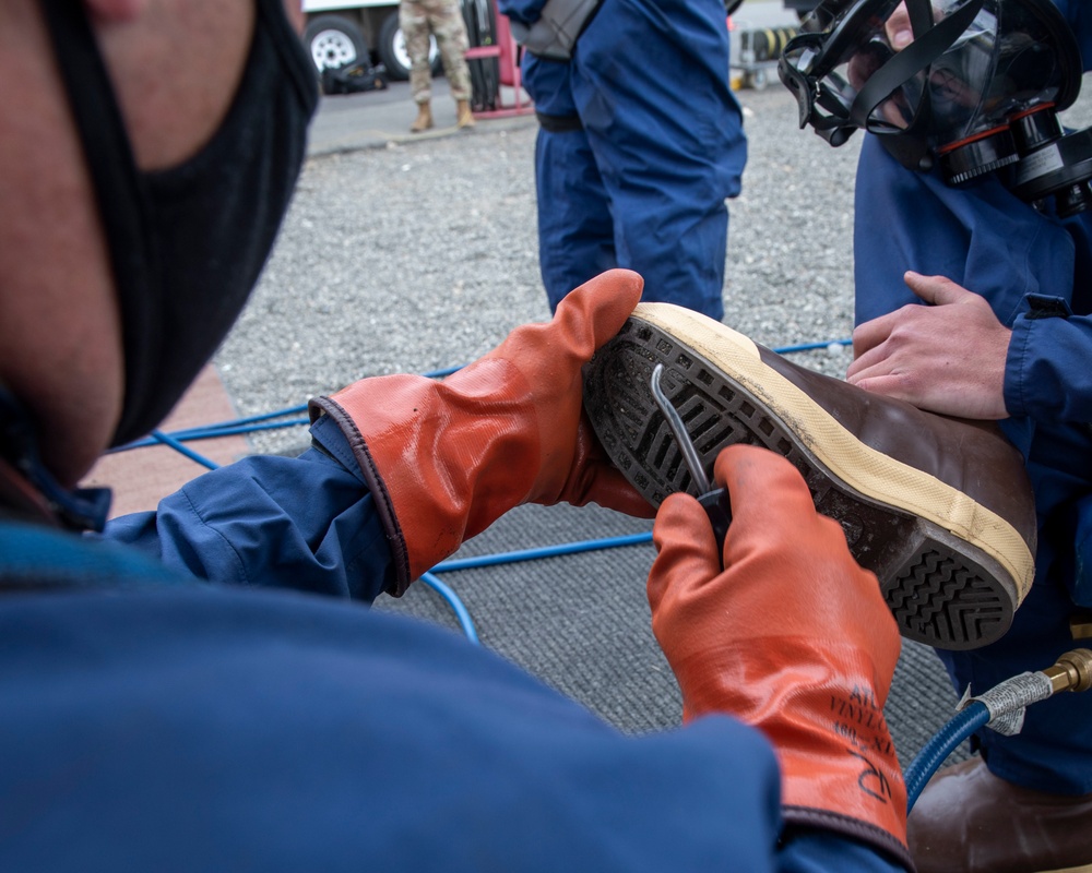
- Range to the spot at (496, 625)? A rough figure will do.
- Approx. 122 cm
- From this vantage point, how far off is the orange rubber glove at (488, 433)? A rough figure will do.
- Approx. 84 cm
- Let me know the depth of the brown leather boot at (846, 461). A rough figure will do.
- Approx. 79 cm
